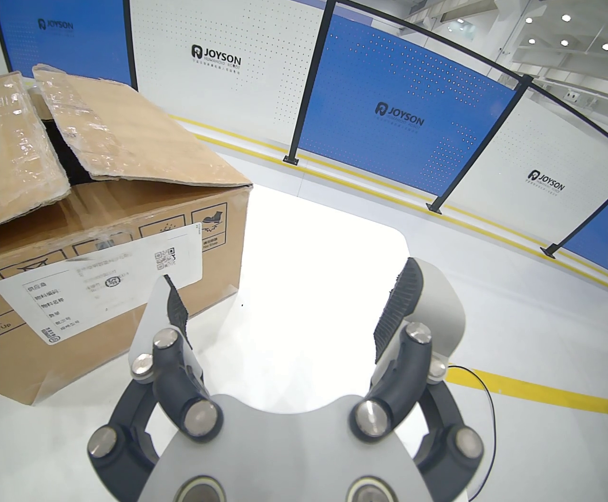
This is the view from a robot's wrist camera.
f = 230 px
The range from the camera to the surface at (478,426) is 90.2 cm.
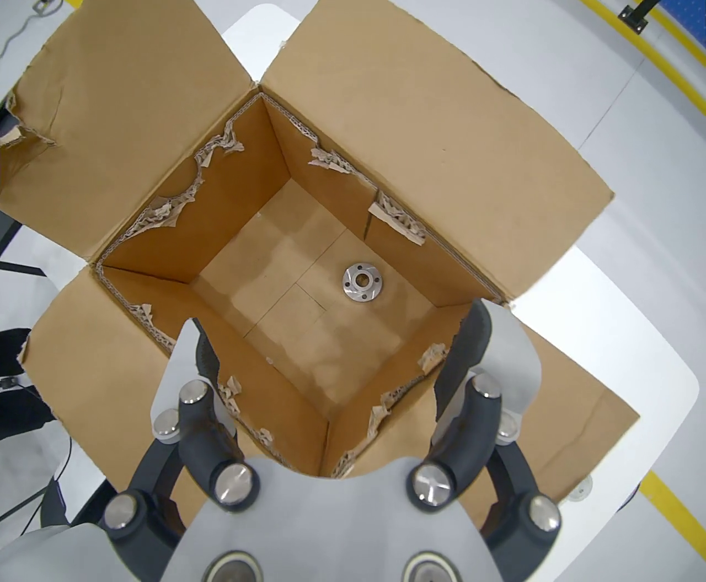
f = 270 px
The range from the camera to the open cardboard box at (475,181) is 22.3 cm.
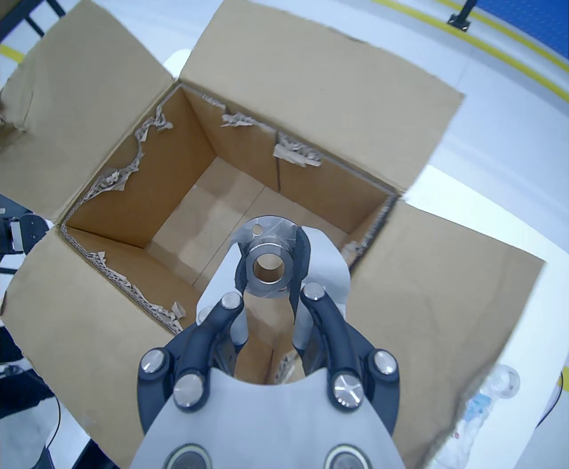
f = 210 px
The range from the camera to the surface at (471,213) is 36.8 cm.
